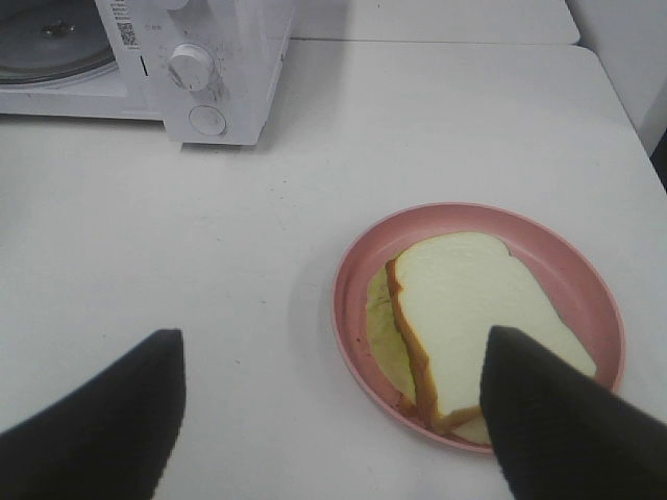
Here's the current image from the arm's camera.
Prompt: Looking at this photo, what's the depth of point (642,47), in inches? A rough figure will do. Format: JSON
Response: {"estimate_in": 22}

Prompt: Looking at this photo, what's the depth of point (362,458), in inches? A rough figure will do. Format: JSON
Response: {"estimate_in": 13}

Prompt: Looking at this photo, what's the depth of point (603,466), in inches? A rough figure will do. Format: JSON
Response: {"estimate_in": 3}

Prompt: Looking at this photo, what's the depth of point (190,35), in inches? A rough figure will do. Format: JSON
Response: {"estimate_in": 18}

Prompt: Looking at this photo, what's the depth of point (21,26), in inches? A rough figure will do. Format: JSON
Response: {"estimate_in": 25}

